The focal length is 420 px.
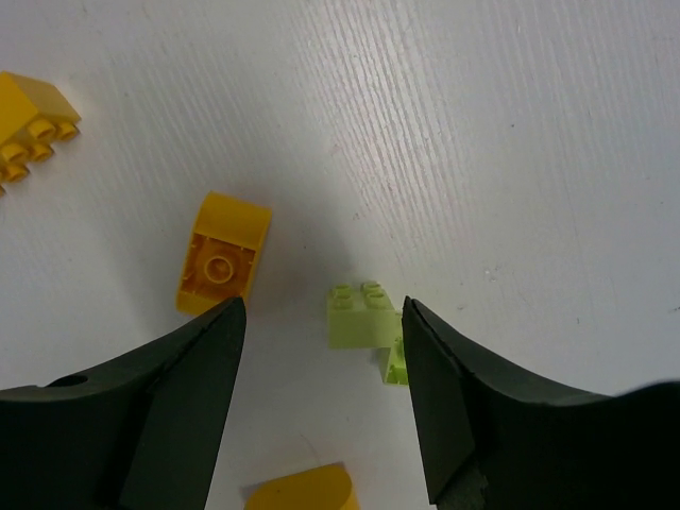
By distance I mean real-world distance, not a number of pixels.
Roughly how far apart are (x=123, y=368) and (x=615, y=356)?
261mm

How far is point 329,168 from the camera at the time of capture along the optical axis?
0.207m

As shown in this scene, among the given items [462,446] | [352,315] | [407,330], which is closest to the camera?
[462,446]

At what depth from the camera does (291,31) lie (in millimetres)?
191

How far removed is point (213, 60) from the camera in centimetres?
19.2

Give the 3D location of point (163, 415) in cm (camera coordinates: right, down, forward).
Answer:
(-3.5, 3.1, 8.3)

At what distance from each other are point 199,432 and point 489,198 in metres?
0.175

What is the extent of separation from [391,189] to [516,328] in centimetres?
10.7

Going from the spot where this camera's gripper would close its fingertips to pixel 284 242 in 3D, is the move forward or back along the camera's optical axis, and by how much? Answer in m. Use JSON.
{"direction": "forward", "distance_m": 0.065}

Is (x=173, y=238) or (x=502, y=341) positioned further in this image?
(x=502, y=341)

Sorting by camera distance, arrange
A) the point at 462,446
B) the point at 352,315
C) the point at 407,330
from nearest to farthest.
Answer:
1. the point at 462,446
2. the point at 407,330
3. the point at 352,315

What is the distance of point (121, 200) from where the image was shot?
205 millimetres

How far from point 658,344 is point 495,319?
0.101m

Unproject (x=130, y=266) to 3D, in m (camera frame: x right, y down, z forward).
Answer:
(-0.108, 0.002, 0.213)

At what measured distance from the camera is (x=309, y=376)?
234 millimetres

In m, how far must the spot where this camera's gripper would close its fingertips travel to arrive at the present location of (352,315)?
0.046

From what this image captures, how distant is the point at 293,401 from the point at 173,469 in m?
0.152

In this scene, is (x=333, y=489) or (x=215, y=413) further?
(x=333, y=489)

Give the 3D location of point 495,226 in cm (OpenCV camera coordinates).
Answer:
(8.2, -1.8, 21.8)

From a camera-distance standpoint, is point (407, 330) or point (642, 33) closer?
point (407, 330)

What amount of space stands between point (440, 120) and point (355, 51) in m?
0.052

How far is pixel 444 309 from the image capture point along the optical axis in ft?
0.748

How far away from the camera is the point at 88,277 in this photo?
21.4 centimetres

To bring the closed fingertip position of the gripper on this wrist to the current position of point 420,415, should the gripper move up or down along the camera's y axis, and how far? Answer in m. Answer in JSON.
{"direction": "down", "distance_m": 0.028}

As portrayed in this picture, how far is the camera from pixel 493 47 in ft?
0.646

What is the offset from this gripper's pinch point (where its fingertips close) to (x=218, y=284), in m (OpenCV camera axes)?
(-0.052, -0.006, 0.048)

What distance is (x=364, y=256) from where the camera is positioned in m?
0.219
